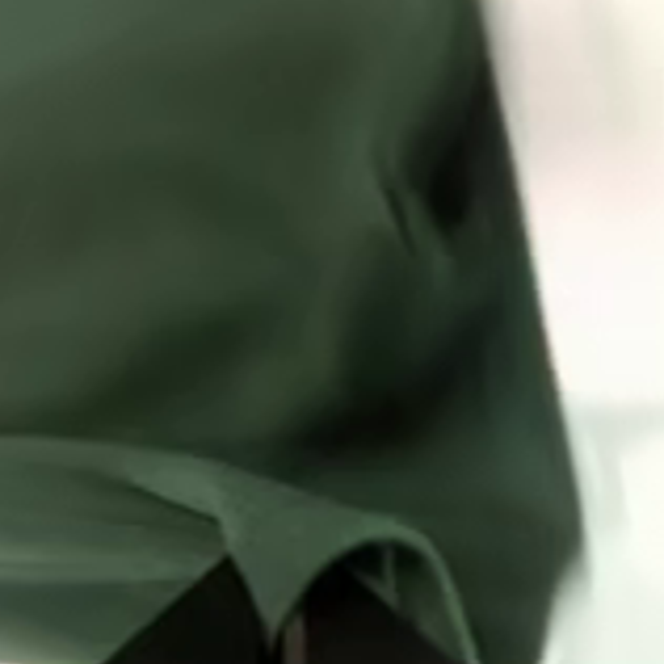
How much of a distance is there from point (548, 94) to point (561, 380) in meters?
0.062

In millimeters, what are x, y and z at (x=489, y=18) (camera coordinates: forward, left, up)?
(200, -32, 63)

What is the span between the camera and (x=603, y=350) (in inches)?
8.23

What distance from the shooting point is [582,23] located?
7.52 inches

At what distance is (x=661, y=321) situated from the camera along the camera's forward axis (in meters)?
0.200

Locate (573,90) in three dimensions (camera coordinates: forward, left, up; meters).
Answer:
(0.195, -0.047, 0.047)

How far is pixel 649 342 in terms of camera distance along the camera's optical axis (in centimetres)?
20.3

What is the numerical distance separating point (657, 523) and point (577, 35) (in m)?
0.105

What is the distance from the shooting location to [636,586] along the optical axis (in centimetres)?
22.4

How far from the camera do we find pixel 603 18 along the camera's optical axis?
18.9 centimetres

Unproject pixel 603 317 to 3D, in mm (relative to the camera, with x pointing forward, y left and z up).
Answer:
(206, -57, 3)

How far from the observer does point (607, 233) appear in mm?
200

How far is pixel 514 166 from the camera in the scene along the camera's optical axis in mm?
207

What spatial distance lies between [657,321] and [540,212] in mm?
33

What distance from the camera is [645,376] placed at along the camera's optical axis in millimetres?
206
